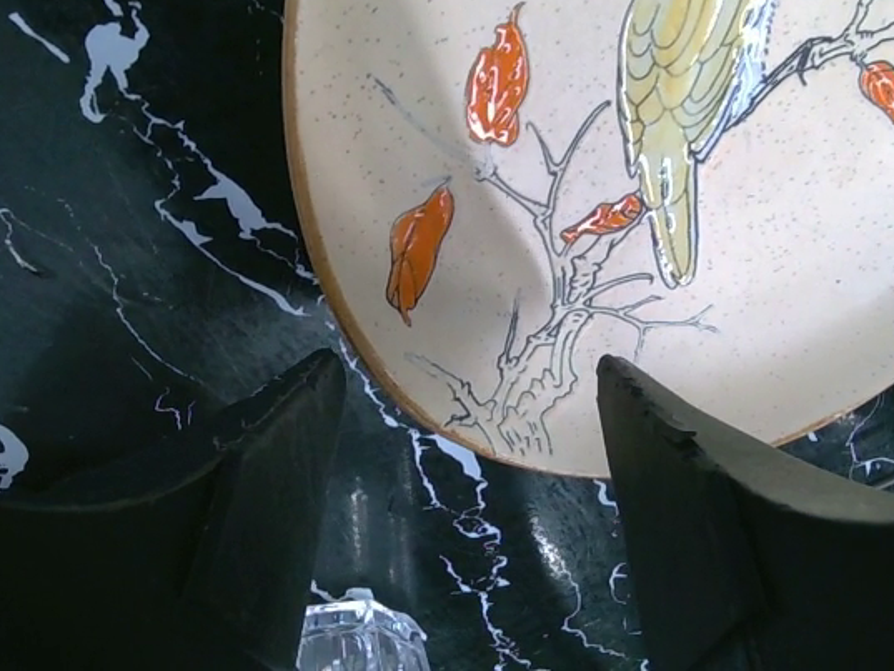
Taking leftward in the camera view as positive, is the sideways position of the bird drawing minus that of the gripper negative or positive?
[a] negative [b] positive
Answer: a
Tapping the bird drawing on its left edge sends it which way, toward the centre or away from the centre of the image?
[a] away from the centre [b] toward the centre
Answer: a
